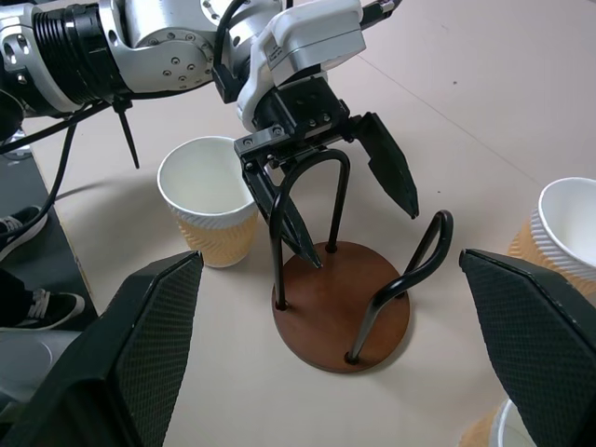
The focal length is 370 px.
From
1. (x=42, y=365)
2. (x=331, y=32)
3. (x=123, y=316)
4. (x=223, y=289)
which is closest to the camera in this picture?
(x=123, y=316)

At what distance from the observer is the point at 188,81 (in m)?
0.27

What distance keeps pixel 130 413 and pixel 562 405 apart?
75 mm

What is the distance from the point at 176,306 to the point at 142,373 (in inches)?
0.77

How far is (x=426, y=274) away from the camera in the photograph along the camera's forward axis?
7.14 inches

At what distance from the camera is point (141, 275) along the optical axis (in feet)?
0.26

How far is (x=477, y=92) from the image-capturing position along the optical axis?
0.44 meters

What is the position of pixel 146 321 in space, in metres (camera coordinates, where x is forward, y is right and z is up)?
(0.067, -0.027, -0.018)

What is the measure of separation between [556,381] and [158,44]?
0.26m

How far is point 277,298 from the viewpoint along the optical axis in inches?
10.98

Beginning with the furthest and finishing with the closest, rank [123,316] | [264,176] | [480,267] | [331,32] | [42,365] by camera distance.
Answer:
[42,365] > [264,176] > [331,32] > [480,267] > [123,316]

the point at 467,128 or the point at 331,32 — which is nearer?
the point at 331,32

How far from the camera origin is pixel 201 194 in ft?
0.96

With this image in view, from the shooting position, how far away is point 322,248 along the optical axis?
318 millimetres

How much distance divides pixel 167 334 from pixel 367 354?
220mm

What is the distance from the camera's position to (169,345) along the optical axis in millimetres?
78

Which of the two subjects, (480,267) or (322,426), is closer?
(480,267)

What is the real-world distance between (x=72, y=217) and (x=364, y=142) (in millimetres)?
275

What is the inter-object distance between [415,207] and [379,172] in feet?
0.12

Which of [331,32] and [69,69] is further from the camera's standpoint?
[69,69]

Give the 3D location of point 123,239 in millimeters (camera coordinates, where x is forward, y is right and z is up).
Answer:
(332, -152, -14)

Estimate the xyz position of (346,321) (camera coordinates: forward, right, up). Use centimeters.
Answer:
(28.2, 4.1, -7.4)

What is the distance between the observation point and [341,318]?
0.28 meters
